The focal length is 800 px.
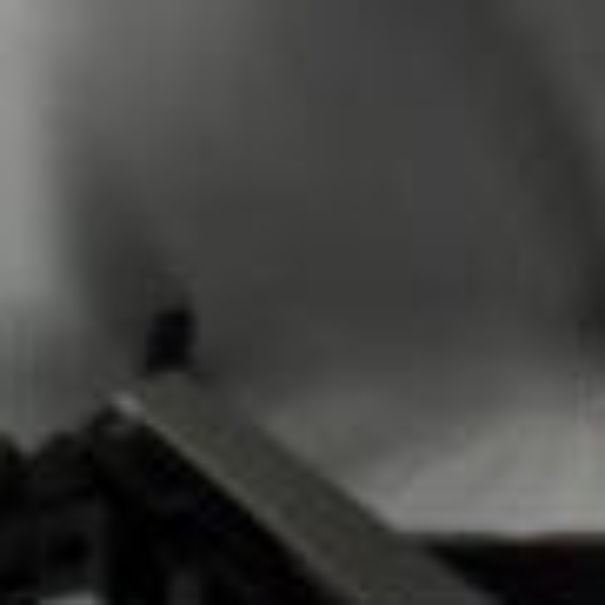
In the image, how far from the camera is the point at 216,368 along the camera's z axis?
154 mm

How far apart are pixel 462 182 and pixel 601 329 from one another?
1.64 inches

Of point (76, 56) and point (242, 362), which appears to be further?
point (242, 362)

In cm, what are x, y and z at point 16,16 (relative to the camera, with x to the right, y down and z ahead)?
(-4.7, -4.7, 12.6)

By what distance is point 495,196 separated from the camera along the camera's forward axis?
0.142 meters

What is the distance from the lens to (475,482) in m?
0.163

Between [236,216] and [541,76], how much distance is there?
0.057 metres

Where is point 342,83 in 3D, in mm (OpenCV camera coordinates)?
(7, -37, 134)

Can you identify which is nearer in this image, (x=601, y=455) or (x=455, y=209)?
(x=455, y=209)

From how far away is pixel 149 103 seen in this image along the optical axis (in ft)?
0.435

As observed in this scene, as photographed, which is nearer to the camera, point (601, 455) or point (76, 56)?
point (76, 56)

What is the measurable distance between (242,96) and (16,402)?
7.3 centimetres

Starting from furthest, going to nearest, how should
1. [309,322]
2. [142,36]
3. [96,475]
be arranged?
[309,322] → [142,36] → [96,475]

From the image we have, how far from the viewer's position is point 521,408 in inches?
6.23

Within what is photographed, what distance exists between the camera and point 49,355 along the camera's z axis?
0.491ft

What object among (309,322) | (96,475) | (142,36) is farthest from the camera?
(309,322)

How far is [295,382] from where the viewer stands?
0.154 m

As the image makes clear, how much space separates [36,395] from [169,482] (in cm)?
6.4

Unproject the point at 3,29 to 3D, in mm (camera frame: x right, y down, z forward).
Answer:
(-50, -45, 127)

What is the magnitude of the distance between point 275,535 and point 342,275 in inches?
2.64

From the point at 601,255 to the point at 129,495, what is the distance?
95 mm

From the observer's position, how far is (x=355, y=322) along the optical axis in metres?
0.150

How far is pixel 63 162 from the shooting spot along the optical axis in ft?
0.445
